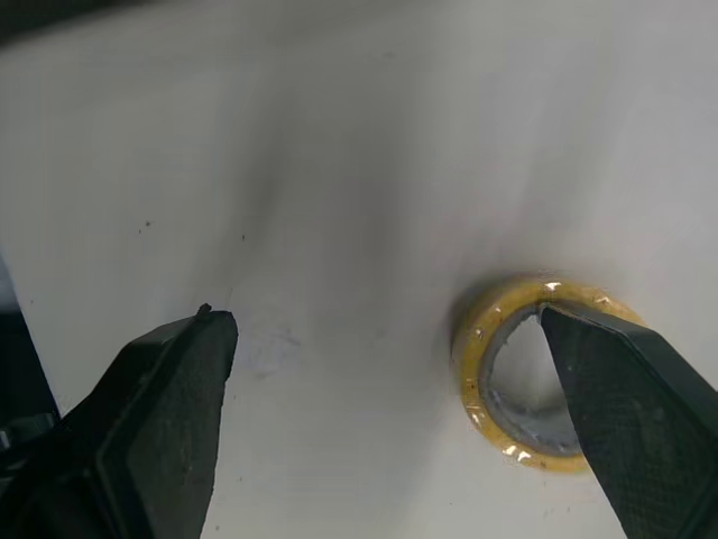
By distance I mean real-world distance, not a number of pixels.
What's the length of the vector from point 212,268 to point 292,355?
About 3.3 cm.
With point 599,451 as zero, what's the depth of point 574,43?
Around 3.4 cm, I think.
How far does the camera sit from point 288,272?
Close to 12.1 cm.
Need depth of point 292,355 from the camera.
About 12.5 cm.
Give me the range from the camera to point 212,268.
Estimated at 12.4 cm.
